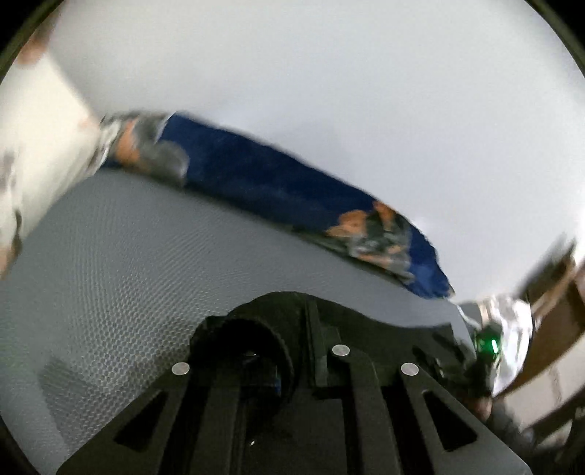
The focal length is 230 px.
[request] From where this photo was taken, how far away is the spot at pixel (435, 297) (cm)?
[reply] It's roughly 61.8 centimeters from the lens.
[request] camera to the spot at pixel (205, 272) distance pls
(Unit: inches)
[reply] 9.7 inches.
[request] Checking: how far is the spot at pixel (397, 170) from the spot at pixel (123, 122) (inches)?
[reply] Somewhere around 20.7 inches.
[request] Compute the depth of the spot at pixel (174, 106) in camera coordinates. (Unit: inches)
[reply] About 11.7 inches.
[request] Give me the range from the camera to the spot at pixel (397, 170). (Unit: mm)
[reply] Estimated at 424 millimeters.
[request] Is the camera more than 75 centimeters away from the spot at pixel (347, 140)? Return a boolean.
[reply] False
